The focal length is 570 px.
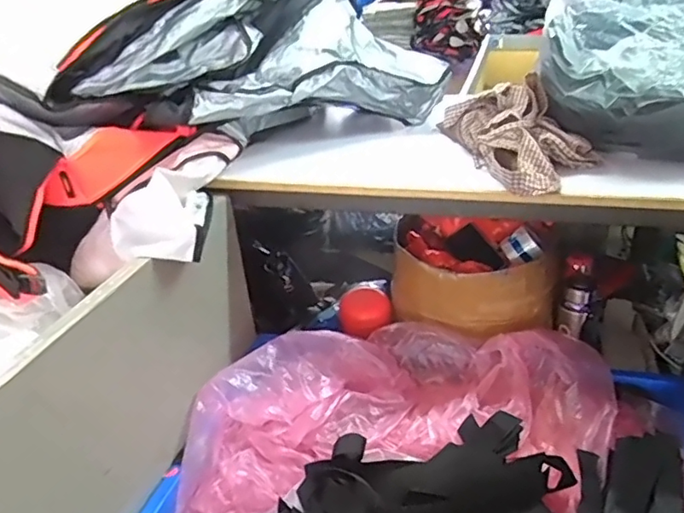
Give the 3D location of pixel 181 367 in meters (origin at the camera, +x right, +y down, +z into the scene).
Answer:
(-0.276, 0.194, 1.016)

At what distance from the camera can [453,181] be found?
40.09 inches

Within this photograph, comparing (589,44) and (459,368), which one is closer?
(589,44)

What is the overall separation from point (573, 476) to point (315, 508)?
400 millimetres

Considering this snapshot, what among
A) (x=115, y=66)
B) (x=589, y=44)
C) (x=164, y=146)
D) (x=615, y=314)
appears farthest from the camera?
(x=615, y=314)

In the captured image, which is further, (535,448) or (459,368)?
(459,368)

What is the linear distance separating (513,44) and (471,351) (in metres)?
1.683

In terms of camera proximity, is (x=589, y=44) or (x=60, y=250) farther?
(x=60, y=250)

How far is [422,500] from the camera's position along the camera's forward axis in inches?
30.86

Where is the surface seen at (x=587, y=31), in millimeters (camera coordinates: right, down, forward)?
(363, -334, 823)

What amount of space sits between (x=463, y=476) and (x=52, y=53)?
0.869 meters

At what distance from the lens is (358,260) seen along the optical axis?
62.90 inches

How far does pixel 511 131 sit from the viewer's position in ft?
3.080

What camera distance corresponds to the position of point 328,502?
30.46 inches

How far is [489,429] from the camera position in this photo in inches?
33.44

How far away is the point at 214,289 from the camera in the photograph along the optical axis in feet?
3.360

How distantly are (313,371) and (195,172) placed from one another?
0.395m

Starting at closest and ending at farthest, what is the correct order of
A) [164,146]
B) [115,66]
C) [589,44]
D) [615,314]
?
[589,44], [115,66], [164,146], [615,314]

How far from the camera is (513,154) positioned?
3.021 feet

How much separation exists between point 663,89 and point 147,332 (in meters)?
0.896

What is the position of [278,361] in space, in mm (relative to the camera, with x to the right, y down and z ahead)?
(-112, 190, 1037)

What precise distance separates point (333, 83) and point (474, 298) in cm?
48.4

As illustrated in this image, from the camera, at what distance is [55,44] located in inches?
35.47
